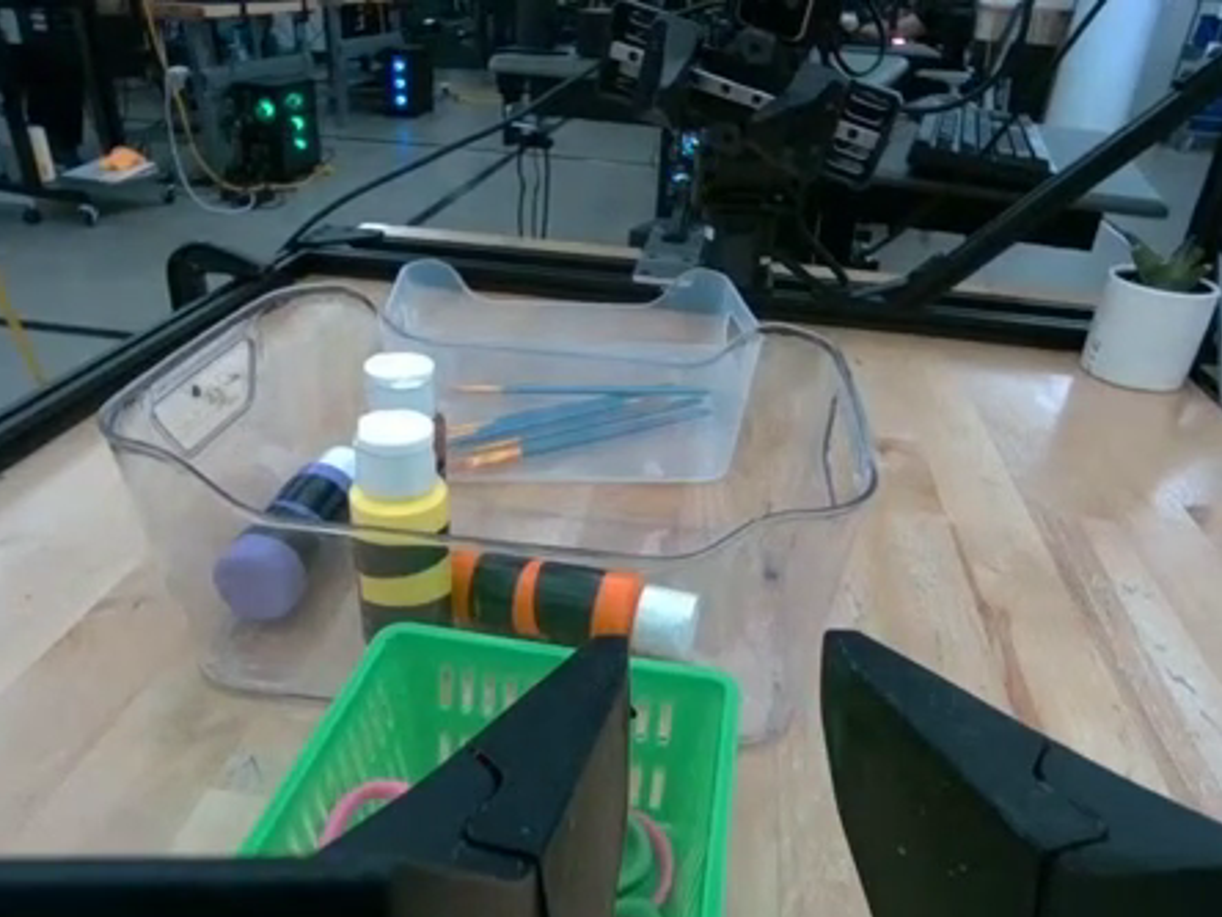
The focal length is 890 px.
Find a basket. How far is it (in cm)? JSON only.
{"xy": [441, 676], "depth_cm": 28.0}
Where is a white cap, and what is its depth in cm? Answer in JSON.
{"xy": [397, 458], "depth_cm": 29.5}
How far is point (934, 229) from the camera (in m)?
1.02
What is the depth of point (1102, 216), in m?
0.98
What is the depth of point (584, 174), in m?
3.71
